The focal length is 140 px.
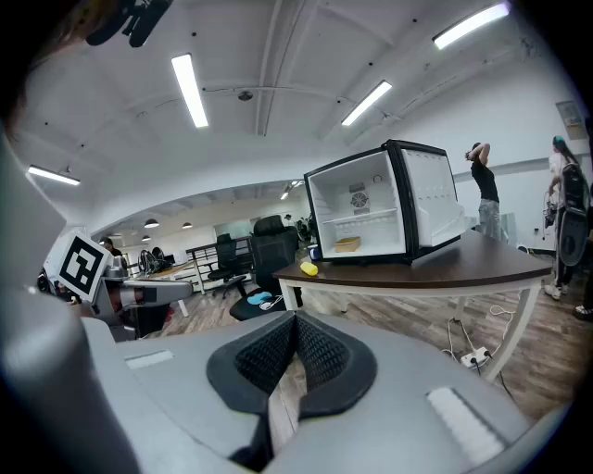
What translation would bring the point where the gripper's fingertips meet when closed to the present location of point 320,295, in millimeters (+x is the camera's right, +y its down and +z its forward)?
(323, 728, 1774)

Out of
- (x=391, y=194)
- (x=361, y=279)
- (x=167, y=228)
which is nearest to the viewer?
(x=361, y=279)

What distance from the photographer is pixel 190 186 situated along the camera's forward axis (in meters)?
2.49

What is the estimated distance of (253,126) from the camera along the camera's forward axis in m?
2.61

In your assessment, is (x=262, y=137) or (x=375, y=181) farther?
(x=262, y=137)

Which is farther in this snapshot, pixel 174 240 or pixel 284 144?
pixel 174 240

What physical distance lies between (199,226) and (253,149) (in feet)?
9.73

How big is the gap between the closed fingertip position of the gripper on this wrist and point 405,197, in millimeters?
562

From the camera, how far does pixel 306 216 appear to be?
17.105ft

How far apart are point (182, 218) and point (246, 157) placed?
2998 mm

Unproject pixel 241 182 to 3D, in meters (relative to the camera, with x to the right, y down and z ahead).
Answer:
(-1.231, -1.259, 2.831)

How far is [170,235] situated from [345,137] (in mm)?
6151

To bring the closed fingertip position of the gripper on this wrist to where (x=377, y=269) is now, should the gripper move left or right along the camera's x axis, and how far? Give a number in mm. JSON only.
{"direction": "right", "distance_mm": 328}

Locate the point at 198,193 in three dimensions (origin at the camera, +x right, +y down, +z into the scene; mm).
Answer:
(-2128, -998, 2582)

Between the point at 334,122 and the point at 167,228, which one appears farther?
the point at 167,228

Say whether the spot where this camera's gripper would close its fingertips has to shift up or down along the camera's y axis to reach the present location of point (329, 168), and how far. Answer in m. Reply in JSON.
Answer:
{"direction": "up", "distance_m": 0.387}

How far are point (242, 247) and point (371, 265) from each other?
305.2 cm

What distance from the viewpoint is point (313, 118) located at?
2624 millimetres

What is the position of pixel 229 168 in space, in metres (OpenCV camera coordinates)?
(-1.507, -1.597, 2.724)

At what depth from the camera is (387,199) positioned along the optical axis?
0.66m

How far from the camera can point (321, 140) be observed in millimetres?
3346

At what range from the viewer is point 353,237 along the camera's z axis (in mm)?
806

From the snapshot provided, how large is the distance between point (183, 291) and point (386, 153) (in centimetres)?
73.5

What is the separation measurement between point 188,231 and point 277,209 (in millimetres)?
3111

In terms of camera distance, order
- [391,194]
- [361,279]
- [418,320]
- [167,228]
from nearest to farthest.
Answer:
1. [361,279]
2. [391,194]
3. [418,320]
4. [167,228]

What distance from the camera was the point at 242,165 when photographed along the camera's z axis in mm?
2807

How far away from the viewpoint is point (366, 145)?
10.227 feet
